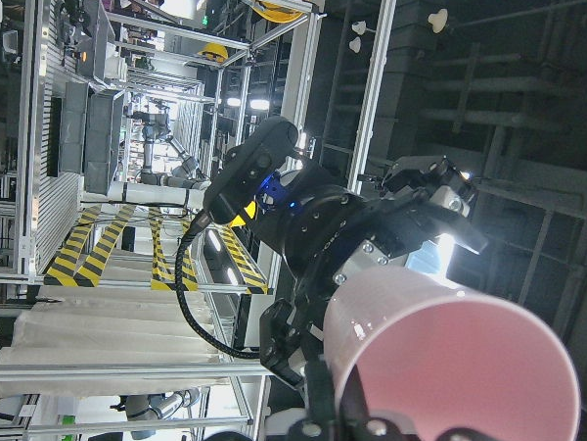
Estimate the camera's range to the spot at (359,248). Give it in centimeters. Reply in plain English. Seen from the camera, the spot at (359,248) lies at a depth of 26.4 centimeters.
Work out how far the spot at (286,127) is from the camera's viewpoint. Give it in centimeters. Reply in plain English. Measured from the camera, the spot at (286,127) is 30.8 centimeters away.
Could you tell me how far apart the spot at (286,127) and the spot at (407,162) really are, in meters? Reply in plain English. The spot at (286,127) and the spot at (407,162) sit about 0.084 meters from each other.
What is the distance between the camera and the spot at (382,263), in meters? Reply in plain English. In this image, the depth of the spot at (382,263) is roughly 0.261 meters.
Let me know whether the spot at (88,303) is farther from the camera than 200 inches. Nope.
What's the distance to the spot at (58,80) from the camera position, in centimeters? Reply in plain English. The estimated depth of the spot at (58,80) from the camera is 173.3 centimeters.
